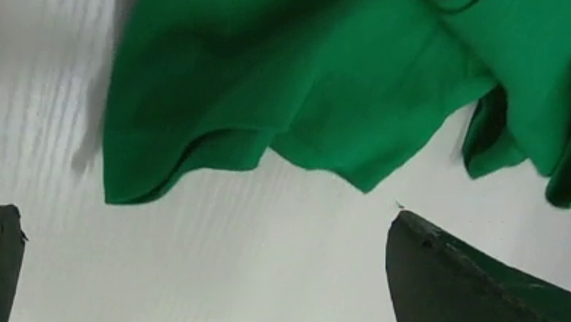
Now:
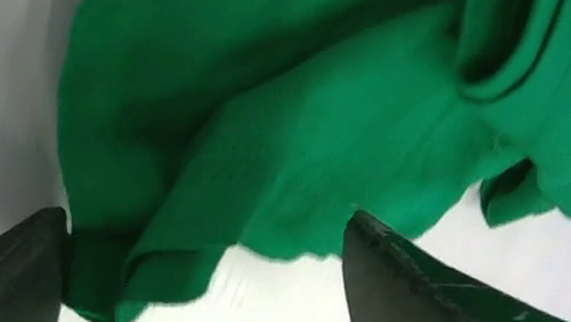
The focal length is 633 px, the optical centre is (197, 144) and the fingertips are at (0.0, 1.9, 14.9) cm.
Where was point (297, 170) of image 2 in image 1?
[316, 79]
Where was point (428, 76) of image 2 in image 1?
[415, 8]
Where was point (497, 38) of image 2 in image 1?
out of view
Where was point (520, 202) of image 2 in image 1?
[497, 155]
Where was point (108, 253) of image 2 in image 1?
[165, 141]
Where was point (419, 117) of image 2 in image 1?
[409, 45]
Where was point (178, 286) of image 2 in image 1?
[236, 158]
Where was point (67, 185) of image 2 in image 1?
[124, 82]
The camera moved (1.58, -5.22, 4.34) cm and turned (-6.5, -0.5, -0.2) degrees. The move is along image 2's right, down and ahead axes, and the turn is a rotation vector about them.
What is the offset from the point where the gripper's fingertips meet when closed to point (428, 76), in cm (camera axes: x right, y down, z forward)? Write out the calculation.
In image 1: (415, 8)
Lens distortion: small
Corrected for the turn = (415, 8) rotated by (6.5, 0.5, 0.2) degrees = (429, -69)
Shift in y = -69 - 76 = -145 px
Pixels from centre = -69 - 144 = -213 px
Depth = (focal length · move down - pixels from centre · move ahead) / shift = (633 · (-5.22) - (-213) · 4.34) / (-145) = (-3304.26 - (-924.42)) / (-145) = -2379.84 / (-145) = 16.4 cm
Right of the camera = (x - centre x) · depth / focal length = (428 - 197) · 16.4 / 633 = 6.0 cm
Down from the camera = (y - centre y) · depth / focal length = (76 - 144) · 16.4 / 633 = -1.8 cm
Offset = (right, down, depth) - fingertips = (6.0, -1.8, 16.4) - (0.0, 1.9, 14.9) = (6.0, -3.7, 1.5) cm
Between the fingers? no
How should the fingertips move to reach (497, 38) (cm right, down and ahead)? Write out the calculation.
In image 1: out of view, so can't triangulate
Depth by eye ≈ 14.9 cm
Right of the camera = (x - centre x) · depth / focal length = (497 - 197) · 14.9 / 633 = 7.1 cm
Down from the camera = (y - centre y) · depth / focal length = (38 - 144) · 14.9 / 633 = -2.5 cm
Offset = (right, down, depth) - fingertips = (7.1, -2.5, 14.9) - (0.0, 1.9, 14.9) = (7.1, -4.4, 0.0) cm
Between the fingers? no
